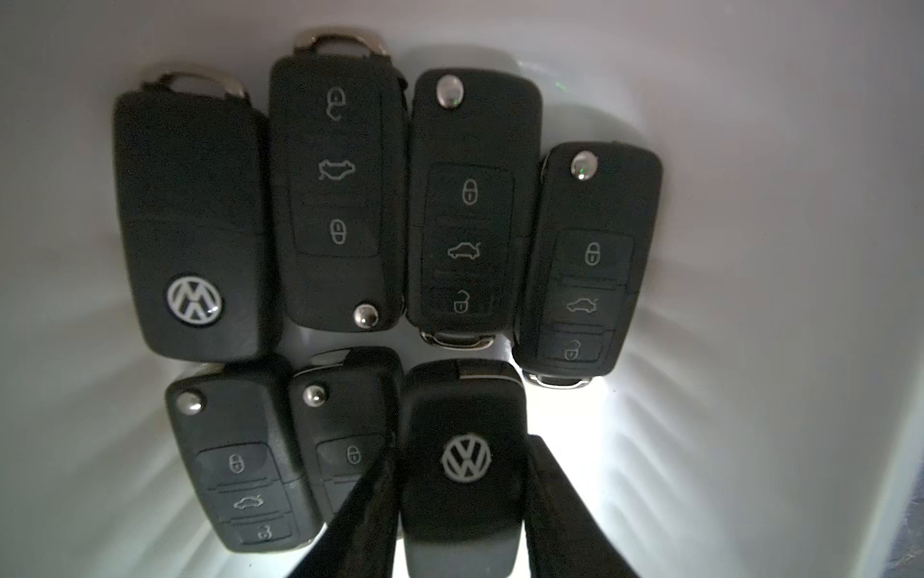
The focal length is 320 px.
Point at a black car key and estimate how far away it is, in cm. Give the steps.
Position in the image: (226, 408)
Edge pixels: (188, 472), (296, 449)
Apparent span = √((296 - 188)² + (472 - 449)²) = 110 px
Physical span ≈ 3.0 cm
Depth = focal length × physical span / apparent span = 320 × 3.0 / 110 = 8.7 cm
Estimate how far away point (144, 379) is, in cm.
8.6
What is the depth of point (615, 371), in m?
0.106
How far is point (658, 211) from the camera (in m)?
0.087
